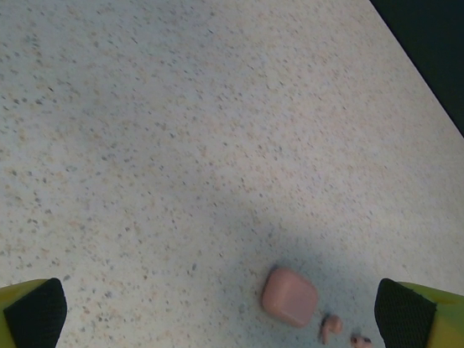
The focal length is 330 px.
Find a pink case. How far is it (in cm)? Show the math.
Location: (289, 296)
Endpoints: (279, 319), (300, 275)
Span in pixels = sqrt((300 - 279)**2 + (319 - 275)**2) = 49 px
Actual span ~ 4.3 cm
Distance from the camera = focal length * actual span / span in pixels = 330 * 4.3 / 49 = 29.0 cm
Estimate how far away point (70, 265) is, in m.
0.210
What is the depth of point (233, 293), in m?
0.282
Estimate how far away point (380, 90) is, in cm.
43.3
